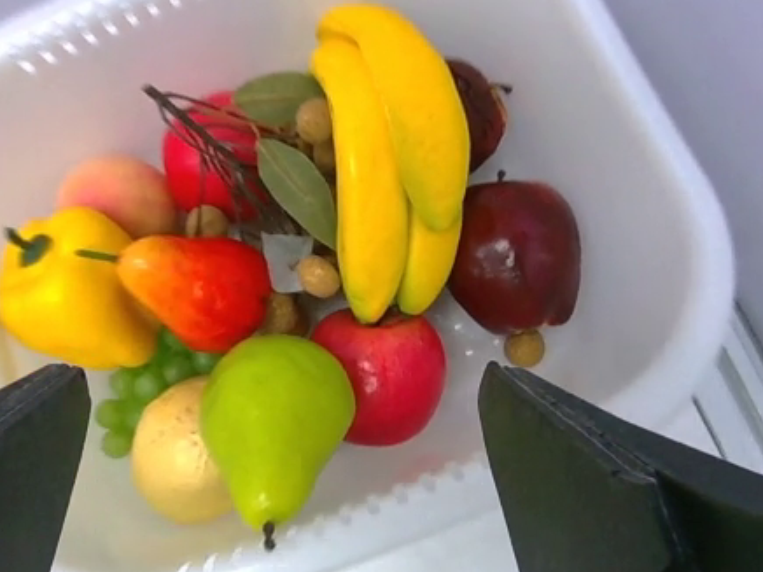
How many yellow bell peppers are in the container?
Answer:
There is one yellow bell pepper.
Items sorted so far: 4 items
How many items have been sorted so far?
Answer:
4 items
How far must I push the gripper forward so the fingertips line up with the basket at pixel x=401, y=494? Answer in a sentence.
Answer:
To be level with the basket at pixel x=401, y=494, the gripper must still advance 3.0 centimetres.
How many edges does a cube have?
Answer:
12 edges
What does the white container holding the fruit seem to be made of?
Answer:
White plastic
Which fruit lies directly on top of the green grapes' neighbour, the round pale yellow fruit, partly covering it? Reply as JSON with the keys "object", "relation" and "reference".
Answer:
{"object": "green pear", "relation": "next to and partly covering", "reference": "round pale yellow fruit"}
How far do I need to slide sideways to line up with the peach at pixel x=123, y=191? Answer in a sentence.
Answer:
With respect to the gripper tips, the lateral displacement of the peach at pixel x=123, y=191 is 8.9 centimetres left.
Does the basket at pixel x=401, y=494 appear on the left or right relative to the tool tip? Answer in a sentence.
Answer:
To reach the basket at pixel x=401, y=494, the hand has to go right.
